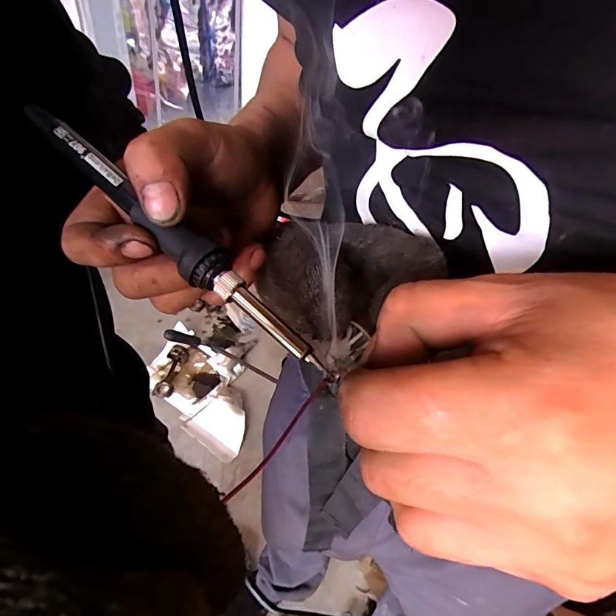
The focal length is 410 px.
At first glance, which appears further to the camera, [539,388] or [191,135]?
[191,135]

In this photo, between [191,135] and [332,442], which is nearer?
[191,135]

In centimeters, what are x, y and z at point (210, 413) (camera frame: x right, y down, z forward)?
(-34.2, 36.7, 144.4)

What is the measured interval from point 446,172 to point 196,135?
0.115 metres

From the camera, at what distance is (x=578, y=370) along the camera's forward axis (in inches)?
3.65

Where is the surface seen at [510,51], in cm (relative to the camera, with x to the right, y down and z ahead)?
(7.3, -9.2, 14.9)

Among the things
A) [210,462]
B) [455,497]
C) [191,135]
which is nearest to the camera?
[455,497]

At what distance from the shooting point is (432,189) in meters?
0.196

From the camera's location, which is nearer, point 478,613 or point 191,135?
point 191,135

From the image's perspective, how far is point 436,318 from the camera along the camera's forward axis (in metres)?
0.134

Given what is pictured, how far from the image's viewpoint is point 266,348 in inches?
66.07

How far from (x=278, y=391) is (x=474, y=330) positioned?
0.411m

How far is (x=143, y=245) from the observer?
185mm

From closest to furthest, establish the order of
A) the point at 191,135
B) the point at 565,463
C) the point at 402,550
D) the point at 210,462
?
the point at 565,463 → the point at 191,135 → the point at 402,550 → the point at 210,462

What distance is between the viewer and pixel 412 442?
0.352 feet

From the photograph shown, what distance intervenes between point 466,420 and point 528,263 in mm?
122

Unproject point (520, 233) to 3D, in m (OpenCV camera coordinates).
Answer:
(0.093, -0.032, 0.180)

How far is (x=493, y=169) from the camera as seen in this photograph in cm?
16.6

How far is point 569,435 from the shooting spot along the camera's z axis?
0.087 metres

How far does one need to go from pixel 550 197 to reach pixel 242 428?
136.7 cm

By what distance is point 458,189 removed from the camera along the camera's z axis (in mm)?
187

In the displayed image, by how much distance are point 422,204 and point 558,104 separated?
72mm
